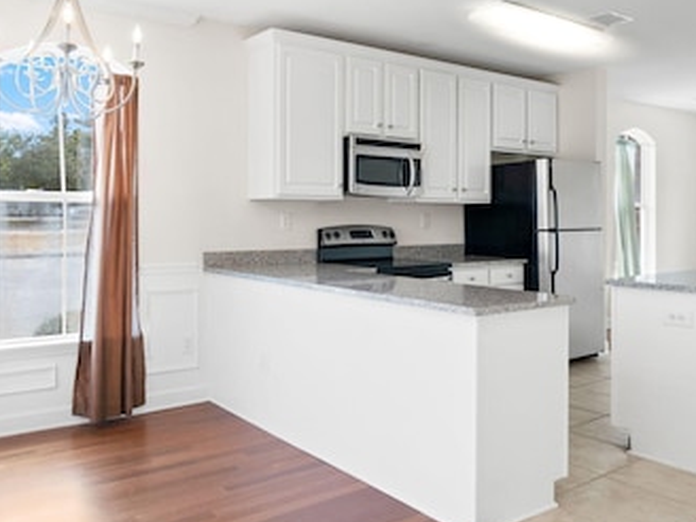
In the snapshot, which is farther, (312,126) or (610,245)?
(610,245)

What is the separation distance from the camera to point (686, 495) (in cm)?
310

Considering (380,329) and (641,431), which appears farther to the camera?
(641,431)

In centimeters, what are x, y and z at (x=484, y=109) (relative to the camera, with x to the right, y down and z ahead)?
(106, -124, 524)

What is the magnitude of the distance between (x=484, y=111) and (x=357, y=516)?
361cm

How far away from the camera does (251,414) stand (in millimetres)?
3684

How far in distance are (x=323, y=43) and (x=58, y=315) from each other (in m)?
2.43

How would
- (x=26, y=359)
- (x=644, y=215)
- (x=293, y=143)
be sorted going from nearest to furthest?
(x=26, y=359) < (x=293, y=143) < (x=644, y=215)

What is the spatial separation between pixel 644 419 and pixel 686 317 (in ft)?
1.90

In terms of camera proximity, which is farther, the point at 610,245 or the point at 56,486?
the point at 610,245

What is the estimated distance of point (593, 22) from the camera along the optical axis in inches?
170

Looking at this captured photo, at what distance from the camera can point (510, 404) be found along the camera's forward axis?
261cm

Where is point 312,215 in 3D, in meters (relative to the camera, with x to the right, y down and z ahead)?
(-0.28, -0.34, 4.54)

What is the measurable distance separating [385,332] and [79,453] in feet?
5.54

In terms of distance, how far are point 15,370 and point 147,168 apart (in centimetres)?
140

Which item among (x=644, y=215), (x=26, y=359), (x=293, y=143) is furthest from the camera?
(x=644, y=215)

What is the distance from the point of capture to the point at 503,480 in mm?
2620

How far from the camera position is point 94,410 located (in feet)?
11.1

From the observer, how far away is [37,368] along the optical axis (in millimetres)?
3331

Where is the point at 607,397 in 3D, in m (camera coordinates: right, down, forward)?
(1.66, 0.89, 4.57)

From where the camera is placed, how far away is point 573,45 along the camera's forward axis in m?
4.86

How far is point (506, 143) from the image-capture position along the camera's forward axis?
5430 mm

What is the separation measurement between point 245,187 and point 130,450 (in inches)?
72.4
